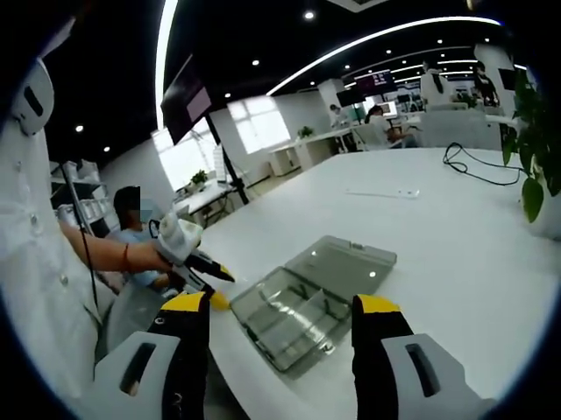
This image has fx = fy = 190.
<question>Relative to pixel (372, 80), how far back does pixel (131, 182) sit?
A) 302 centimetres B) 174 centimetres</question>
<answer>B</answer>
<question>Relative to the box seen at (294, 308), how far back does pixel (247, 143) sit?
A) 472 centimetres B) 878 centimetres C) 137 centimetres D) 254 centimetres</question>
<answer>A</answer>
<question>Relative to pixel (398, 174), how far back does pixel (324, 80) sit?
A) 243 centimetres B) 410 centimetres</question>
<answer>B</answer>
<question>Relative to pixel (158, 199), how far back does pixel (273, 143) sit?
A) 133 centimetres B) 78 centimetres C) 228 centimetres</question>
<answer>A</answer>
